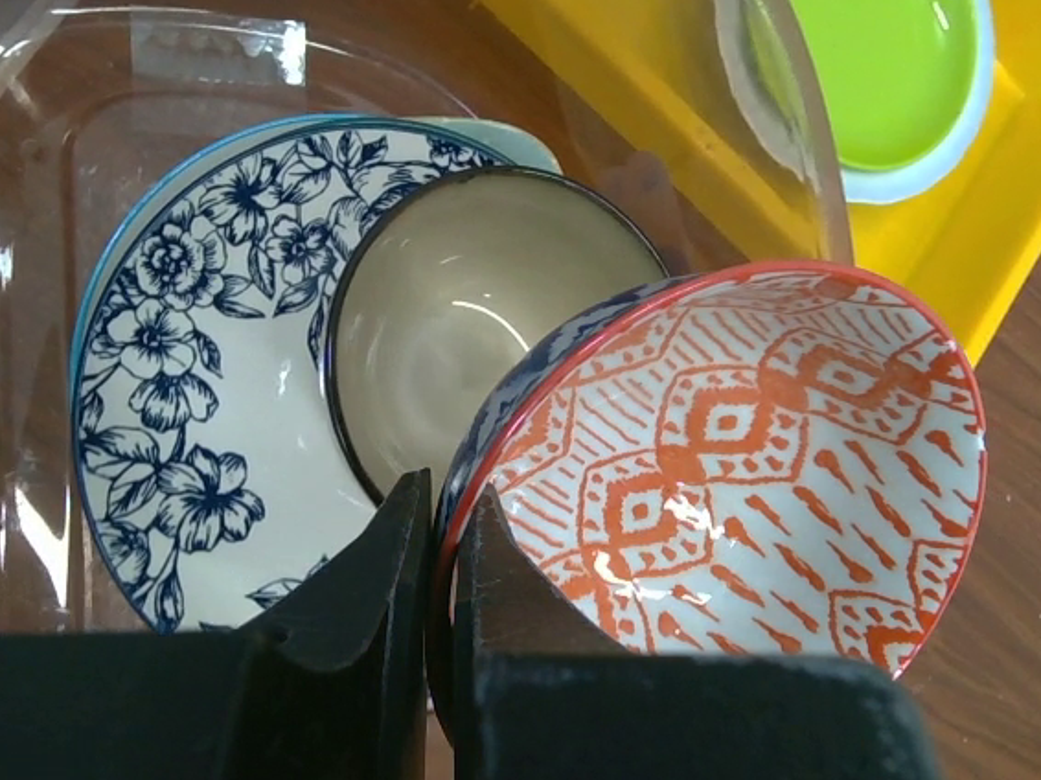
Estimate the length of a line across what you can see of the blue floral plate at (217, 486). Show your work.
Real size ≈ 18.0 cm
Opposite edges: (146, 619), (340, 122)
Size in the image = √((340 - 146)² + (619 - 122)²) = 534 px
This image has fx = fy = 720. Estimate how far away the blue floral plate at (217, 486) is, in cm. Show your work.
Distance = focal length · real size / size in the image = 720 · 18.0 / 534 = 24.3 cm
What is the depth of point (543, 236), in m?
0.250
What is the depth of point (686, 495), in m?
0.173
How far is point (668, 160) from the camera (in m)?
0.345
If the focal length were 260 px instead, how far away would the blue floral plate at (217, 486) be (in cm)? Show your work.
Distance = focal length · real size / size in the image = 260 · 18.0 / 534 = 8.8 cm
